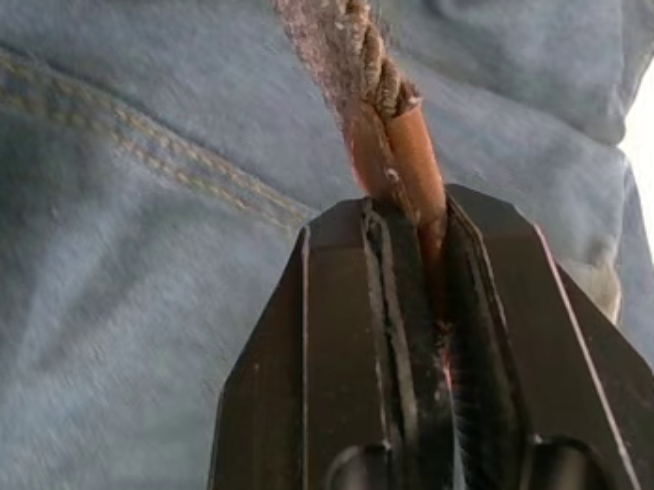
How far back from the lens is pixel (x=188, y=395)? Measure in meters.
Close to 0.171 meters.
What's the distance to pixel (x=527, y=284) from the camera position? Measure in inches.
It's 2.7 inches away.
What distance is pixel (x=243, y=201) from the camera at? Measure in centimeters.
Around 17.9 centimeters.
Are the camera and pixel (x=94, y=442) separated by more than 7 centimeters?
yes
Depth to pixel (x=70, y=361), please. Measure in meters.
0.147 meters, roughly.
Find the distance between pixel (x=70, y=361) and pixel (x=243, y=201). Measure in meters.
About 0.055 meters, straight-line.
